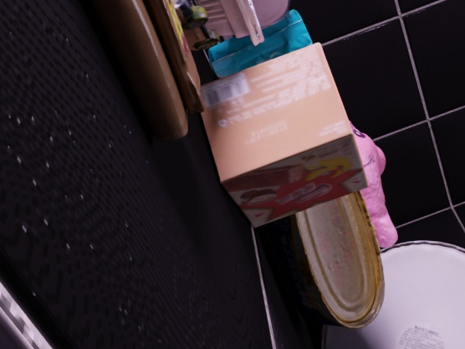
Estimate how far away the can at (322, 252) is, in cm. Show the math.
Opposite edges: (311, 207), (355, 328)
Real size ~ 10.6 cm
Size in pixels = sqrt((355 - 311)**2 + (328 - 207)**2) = 129 px
Focal length ~ 770 px
Distance from the camera = focal length * real size / size in pixels = 770 * 10.6 / 129 = 63.3 cm
